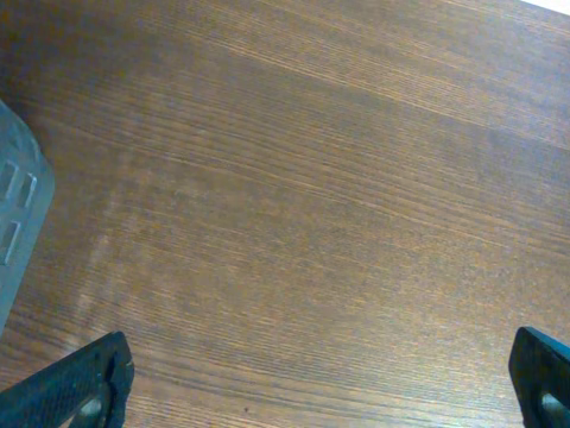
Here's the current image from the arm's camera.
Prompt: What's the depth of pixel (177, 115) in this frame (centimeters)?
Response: Approximately 33.3 cm.

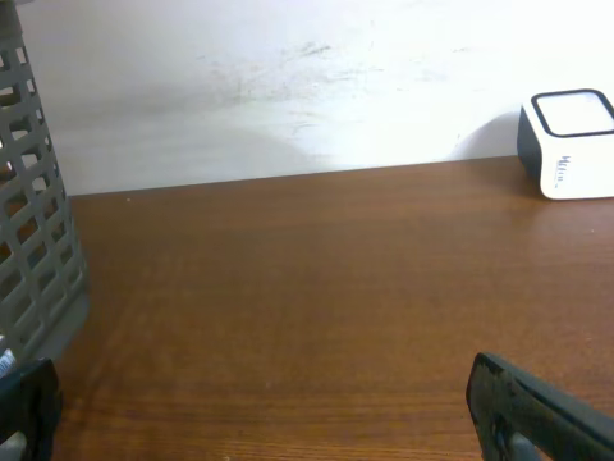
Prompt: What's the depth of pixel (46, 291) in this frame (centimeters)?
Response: Approximately 31.7 cm.

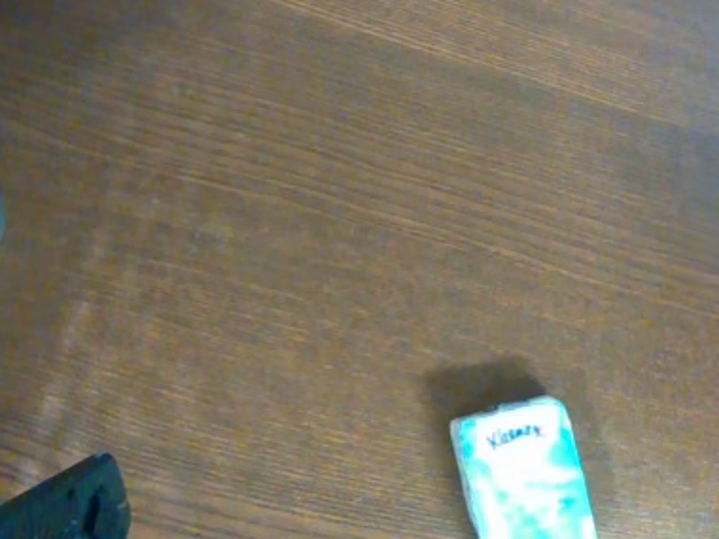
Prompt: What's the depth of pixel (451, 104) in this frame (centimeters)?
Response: Approximately 33.6 cm.

